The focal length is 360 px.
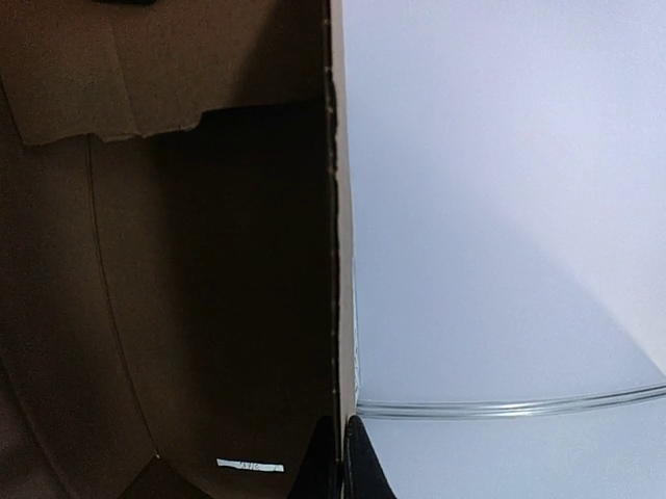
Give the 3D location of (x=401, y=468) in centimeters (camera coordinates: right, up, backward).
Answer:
(13.9, -45.9, -62.9)

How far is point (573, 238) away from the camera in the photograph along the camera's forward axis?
58.8 cm

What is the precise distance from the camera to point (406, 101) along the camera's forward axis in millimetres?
576

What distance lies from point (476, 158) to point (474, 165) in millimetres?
14

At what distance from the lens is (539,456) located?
0.585 meters

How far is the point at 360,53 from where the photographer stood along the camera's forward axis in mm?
561

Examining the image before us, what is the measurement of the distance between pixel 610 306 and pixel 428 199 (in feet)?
1.601

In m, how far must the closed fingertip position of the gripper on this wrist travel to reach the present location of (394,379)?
0.741

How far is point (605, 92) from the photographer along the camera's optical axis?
1.582 ft

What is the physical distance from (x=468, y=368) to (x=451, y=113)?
540mm

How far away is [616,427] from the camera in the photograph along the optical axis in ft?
1.937

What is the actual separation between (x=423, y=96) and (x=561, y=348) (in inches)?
24.30

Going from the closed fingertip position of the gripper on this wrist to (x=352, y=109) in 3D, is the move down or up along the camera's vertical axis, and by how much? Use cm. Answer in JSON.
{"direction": "up", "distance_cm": 29.7}

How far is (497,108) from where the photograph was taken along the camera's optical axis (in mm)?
547

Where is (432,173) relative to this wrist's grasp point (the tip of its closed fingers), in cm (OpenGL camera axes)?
(17.4, 18.6, -51.7)

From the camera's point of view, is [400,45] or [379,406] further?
[379,406]

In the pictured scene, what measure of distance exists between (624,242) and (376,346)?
588 millimetres

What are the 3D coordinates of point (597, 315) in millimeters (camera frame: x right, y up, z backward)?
(581, -150, -623)

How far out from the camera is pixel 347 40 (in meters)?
0.557

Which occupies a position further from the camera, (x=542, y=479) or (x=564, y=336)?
(x=564, y=336)

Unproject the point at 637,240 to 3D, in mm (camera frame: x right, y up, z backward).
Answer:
(633, 14, -553)

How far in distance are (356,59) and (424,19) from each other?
0.144m

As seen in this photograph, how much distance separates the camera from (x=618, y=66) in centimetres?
45.6

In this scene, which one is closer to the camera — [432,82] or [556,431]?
[432,82]
